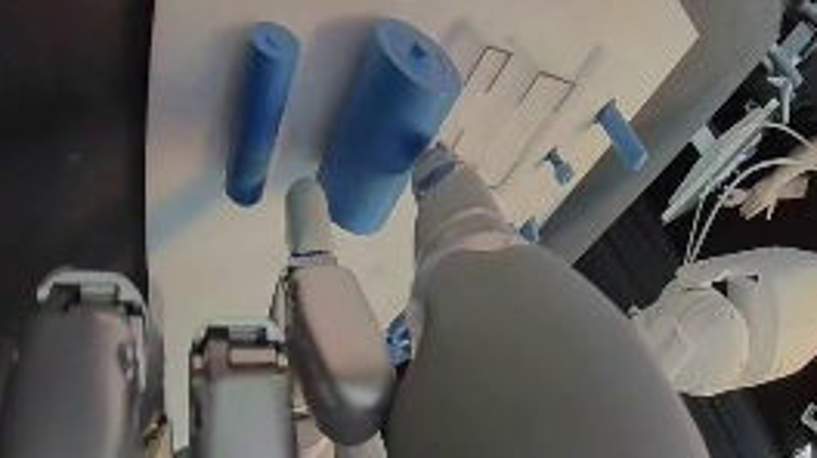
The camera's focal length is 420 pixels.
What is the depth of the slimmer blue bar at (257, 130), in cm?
11.3
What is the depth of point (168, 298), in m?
0.168
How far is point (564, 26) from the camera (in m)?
0.185
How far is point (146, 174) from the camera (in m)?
0.118
